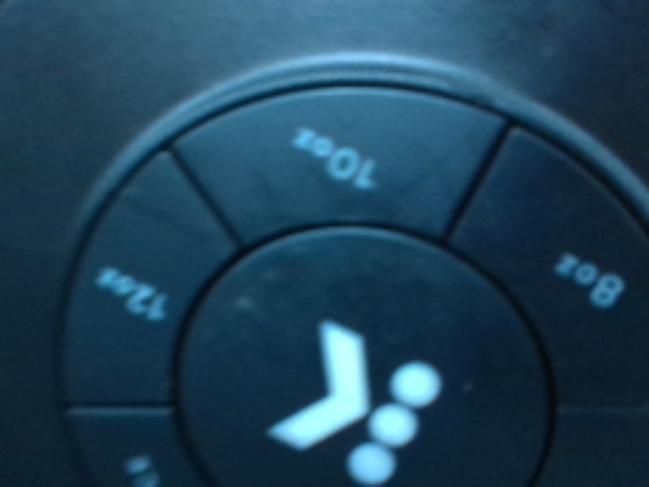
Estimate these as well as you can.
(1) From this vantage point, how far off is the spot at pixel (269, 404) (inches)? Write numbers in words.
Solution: four inches
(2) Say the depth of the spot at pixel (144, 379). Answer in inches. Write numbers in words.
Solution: four inches
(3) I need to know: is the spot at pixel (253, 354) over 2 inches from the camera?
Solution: yes
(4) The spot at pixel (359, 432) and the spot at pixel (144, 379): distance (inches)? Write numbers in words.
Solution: one inch
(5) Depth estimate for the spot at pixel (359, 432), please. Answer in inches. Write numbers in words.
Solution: four inches
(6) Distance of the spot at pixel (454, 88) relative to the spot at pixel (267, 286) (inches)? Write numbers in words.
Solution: one inch
